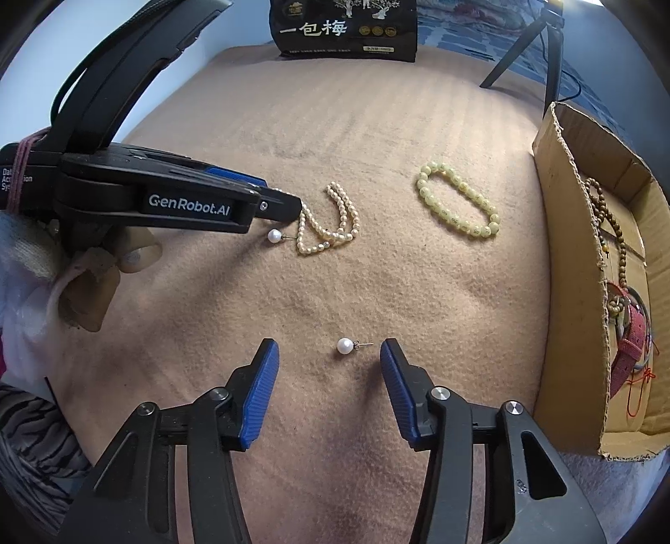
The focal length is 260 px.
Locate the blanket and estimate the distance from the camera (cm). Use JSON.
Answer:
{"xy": [335, 138], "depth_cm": 20.3}

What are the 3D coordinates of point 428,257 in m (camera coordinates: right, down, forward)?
(0.059, -0.013, 0.146)

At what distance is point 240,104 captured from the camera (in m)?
0.27

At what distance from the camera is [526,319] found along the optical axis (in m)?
0.12

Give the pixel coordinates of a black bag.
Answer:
(344, 27)

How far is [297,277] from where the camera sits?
15.4cm

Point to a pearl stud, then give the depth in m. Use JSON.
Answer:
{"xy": [346, 346], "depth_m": 0.128}

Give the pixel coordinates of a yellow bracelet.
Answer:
[458, 205]

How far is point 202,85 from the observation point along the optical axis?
13.48 inches

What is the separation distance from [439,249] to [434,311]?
0.04 meters

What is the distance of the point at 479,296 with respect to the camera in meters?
0.13

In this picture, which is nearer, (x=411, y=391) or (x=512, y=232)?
(x=411, y=391)

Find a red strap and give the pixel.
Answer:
(630, 341)

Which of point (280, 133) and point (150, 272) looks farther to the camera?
point (280, 133)

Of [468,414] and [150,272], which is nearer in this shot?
[468,414]

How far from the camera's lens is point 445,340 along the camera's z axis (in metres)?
0.13

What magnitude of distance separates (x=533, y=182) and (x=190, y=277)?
0.940 ft

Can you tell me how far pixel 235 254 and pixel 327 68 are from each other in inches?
12.64

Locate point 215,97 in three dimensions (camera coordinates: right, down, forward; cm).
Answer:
(-17.6, -28.0, 29.8)

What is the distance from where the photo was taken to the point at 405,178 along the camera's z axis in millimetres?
174

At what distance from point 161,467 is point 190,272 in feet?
0.48

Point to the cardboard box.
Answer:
(569, 268)

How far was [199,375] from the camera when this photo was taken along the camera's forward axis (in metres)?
0.14
